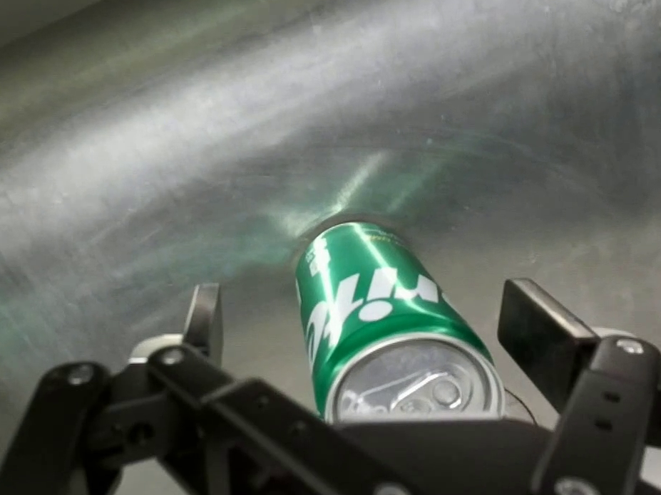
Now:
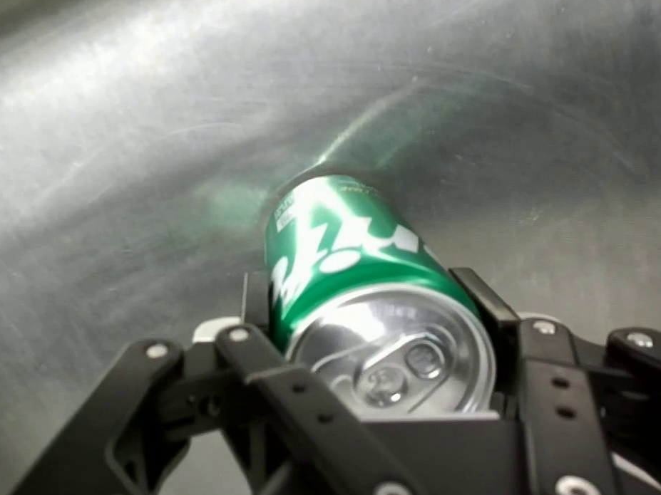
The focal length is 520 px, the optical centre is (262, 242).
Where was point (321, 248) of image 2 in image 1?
[357, 298]
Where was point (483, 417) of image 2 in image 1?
on the gripper
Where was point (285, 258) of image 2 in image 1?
[324, 303]
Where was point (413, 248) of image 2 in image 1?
[435, 299]
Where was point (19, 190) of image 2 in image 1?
[79, 231]
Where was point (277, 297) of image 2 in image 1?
[317, 336]
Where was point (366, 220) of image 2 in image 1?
[393, 271]
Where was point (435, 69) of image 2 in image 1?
[447, 133]
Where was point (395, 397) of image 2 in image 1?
hidden
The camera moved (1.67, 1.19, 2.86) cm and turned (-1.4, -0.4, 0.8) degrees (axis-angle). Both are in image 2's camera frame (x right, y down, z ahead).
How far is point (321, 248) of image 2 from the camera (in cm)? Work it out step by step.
Same point in image 1: (357, 298)
Lens distortion: small
Corrected for the turn = (357, 298) rotated by (1.4, 0.4, -0.8) degrees = (361, 284)
Disparity in x = 361 - 321 = 40 px
Pixels from centre = 361 - 262 = 99 px
Depth = (focal length * move right - pixels from centre * move ahead) / disparity = (520 * 1.67 - 99 * 2.86) / 40 = (868.4 - 283.14) / 40 = 585.26 / 40 = 14.6 cm
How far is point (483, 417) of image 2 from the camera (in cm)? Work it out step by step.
Same point in image 1: it moves with the camera, so can't triangulate
Depth by eye ~ 9.4 cm
